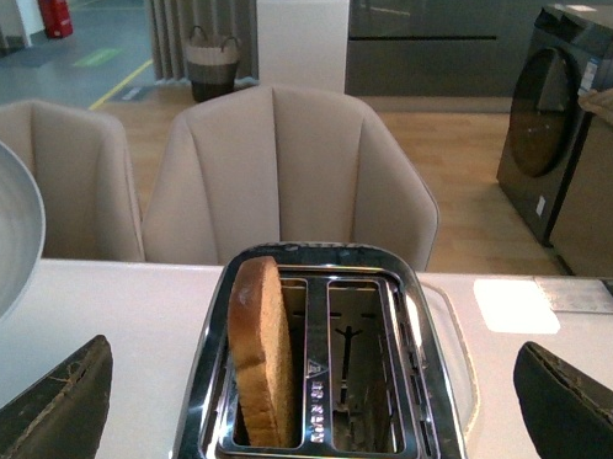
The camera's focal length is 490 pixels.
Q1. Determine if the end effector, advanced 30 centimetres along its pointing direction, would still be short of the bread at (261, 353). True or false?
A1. false

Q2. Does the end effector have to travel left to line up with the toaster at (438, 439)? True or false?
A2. false

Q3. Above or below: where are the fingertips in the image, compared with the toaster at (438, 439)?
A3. above

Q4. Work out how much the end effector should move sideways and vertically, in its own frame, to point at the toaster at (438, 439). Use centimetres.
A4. right: 7.9 centimetres / down: 14.5 centimetres

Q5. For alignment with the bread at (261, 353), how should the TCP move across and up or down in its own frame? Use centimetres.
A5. left: 1.4 centimetres / down: 11.5 centimetres

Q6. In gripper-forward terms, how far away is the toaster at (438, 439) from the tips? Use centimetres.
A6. 9.4 centimetres

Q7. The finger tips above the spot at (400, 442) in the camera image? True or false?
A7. true

